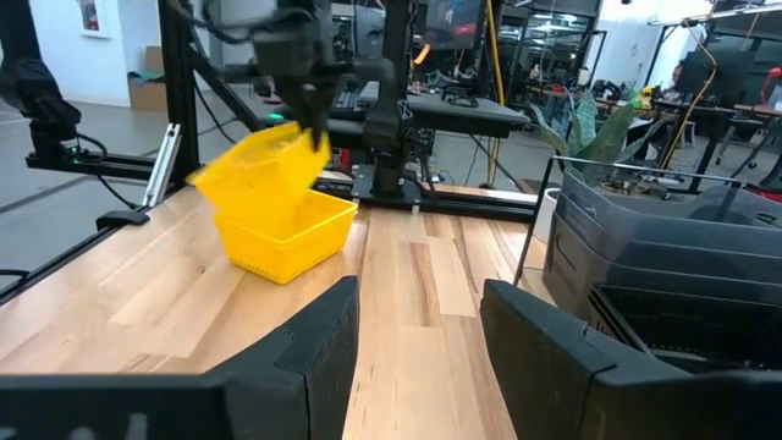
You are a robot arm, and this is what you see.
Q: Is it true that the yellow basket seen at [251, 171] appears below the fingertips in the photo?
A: No.
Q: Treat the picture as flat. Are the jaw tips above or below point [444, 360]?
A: Above.
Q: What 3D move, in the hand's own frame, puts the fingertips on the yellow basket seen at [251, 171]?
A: Left: 15.6 cm, down: 4.1 cm and forward: 30.7 cm.
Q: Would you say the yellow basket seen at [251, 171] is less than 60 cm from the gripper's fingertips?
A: Yes.
